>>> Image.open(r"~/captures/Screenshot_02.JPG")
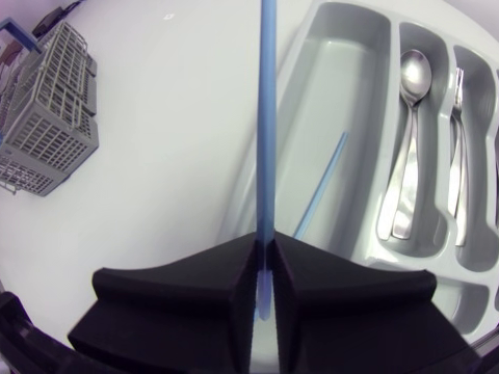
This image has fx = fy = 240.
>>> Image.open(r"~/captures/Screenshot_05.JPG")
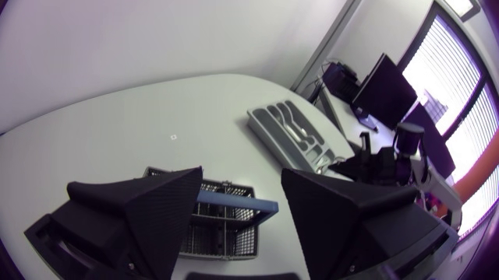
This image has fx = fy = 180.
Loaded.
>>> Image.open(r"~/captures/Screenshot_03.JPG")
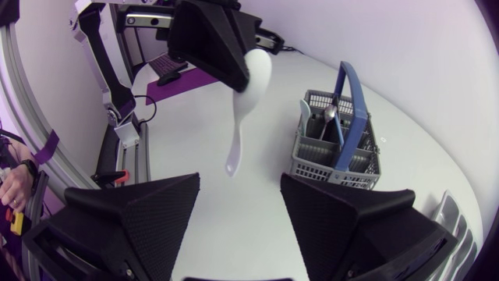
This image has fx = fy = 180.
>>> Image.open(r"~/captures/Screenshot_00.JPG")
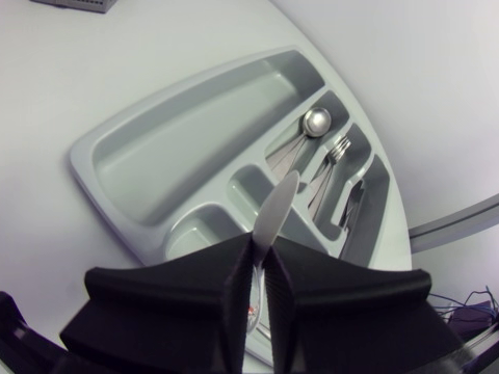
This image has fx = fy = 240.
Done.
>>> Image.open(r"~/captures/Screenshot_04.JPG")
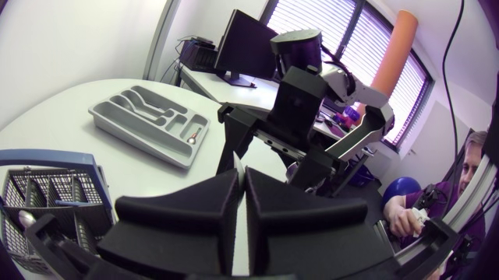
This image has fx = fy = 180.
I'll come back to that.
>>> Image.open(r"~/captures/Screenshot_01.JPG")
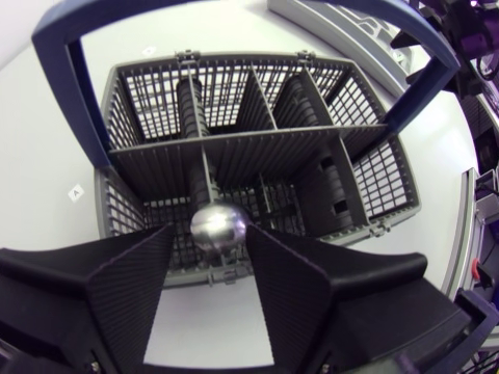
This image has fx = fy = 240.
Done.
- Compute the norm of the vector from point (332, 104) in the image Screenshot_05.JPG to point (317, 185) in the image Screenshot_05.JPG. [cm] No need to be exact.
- 126 centimeters
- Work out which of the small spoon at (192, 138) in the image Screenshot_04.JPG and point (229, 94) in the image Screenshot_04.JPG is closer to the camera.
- the small spoon at (192, 138) in the image Screenshot_04.JPG
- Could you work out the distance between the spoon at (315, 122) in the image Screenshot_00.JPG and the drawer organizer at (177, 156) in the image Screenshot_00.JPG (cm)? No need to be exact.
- 22 centimeters
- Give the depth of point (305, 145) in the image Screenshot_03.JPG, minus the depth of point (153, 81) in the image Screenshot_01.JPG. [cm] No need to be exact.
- 15 centimeters
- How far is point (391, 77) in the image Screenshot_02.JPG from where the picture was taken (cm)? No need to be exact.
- 14 centimeters
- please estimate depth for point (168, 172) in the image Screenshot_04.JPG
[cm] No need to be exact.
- 42 centimeters
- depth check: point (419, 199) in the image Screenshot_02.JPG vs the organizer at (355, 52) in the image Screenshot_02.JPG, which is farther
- the organizer at (355, 52) in the image Screenshot_02.JPG
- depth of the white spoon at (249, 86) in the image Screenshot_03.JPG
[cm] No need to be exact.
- 10 centimeters
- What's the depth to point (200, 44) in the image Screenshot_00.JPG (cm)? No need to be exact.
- 28 centimeters
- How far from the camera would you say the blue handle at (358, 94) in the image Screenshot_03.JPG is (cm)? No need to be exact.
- 19 centimeters
